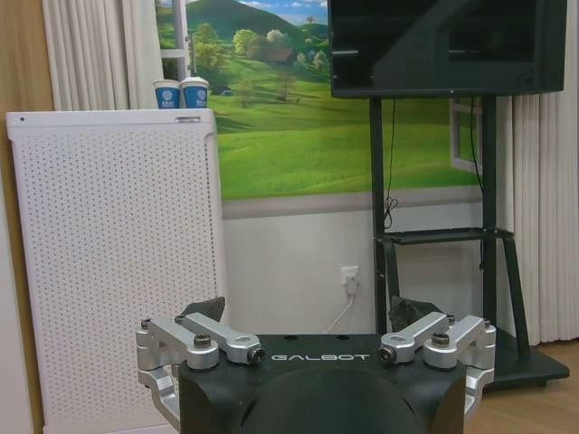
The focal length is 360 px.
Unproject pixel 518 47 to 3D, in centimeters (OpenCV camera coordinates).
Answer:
(89.8, -68.9, 139.4)

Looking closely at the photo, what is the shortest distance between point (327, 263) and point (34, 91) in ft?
4.143

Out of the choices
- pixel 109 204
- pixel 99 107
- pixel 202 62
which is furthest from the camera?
pixel 202 62

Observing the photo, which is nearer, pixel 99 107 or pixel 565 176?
pixel 99 107

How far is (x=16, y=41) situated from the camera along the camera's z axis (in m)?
1.077

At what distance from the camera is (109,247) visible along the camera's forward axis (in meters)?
1.024

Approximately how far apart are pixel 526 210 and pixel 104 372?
177.0 cm

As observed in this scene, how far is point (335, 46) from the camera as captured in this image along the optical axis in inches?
51.00

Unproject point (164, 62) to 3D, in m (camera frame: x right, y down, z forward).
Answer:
(-0.515, -0.649, 1.443)

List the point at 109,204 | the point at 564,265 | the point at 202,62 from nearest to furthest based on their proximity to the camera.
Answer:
the point at 109,204
the point at 202,62
the point at 564,265

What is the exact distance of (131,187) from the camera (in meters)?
1.018

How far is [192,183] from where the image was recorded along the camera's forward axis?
3.427ft

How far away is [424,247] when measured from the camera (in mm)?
1680

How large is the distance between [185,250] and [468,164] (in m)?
1.359

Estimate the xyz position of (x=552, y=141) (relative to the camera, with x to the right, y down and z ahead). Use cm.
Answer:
(116.6, -36.0, 157.8)

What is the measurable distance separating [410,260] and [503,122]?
0.739 m

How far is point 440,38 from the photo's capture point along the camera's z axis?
135.3 centimetres

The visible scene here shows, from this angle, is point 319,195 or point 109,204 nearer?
point 109,204

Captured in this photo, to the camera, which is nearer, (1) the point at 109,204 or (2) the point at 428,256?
(1) the point at 109,204

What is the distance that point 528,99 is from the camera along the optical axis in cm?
154.7

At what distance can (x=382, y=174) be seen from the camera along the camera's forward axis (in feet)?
4.920

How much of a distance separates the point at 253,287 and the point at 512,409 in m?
1.068

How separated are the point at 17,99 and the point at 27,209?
34.8 centimetres
